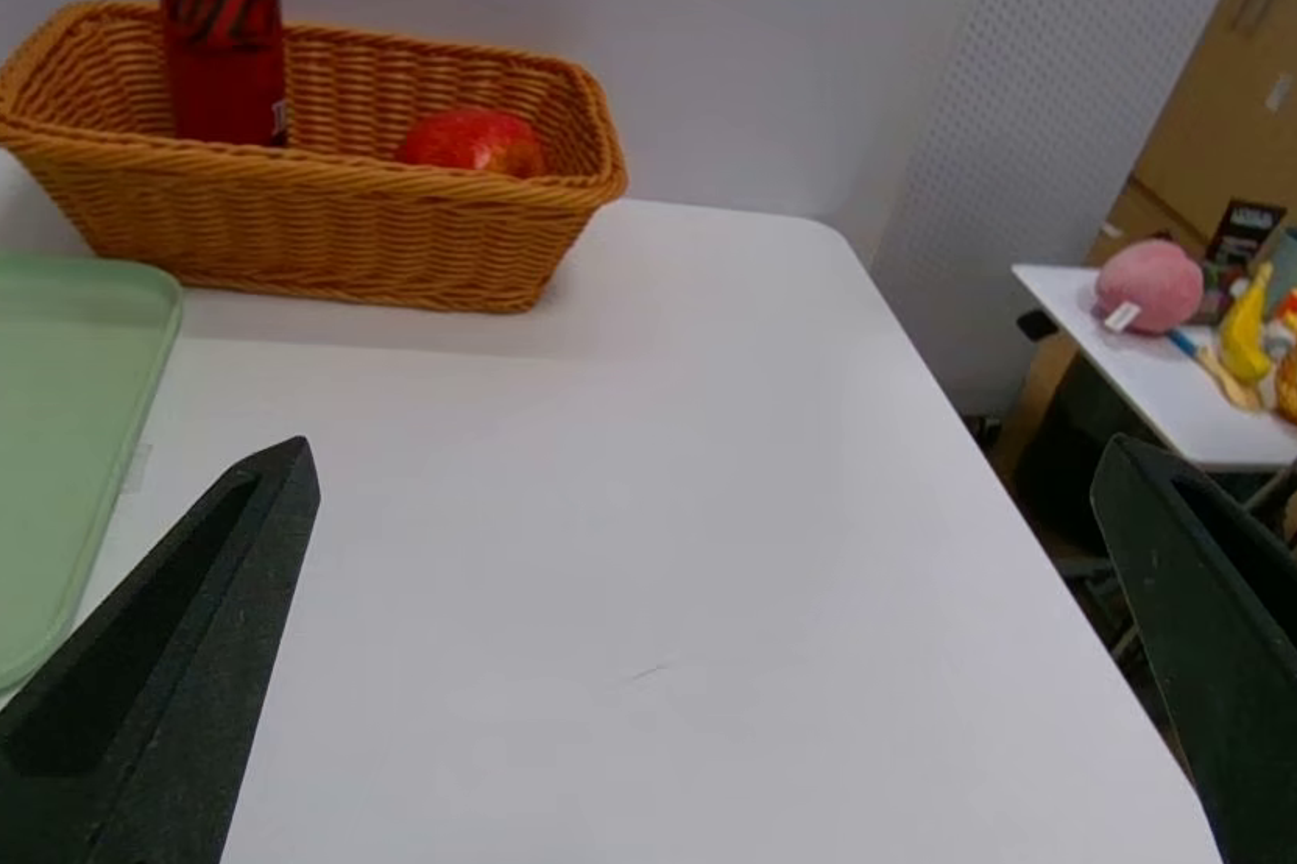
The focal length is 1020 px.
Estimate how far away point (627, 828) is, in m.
0.324
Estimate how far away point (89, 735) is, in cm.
8.0
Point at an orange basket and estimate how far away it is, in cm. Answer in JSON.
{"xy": [304, 220], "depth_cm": 47.7}
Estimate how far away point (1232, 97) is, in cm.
240.2
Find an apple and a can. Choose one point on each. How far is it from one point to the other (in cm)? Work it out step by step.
Apple: at (463, 138), depth ≈ 50.0 cm
Can: at (228, 111), depth ≈ 50.7 cm
Offset in the image plane ≈ 12.1 cm
Depth offset = 50.7 - 50.0 = 0.7 cm
Total distance = sqrt(offset in the image plane^2 + depth offset^2) = sqrt(12.1^2 + 0.7^2) = 12.1 cm
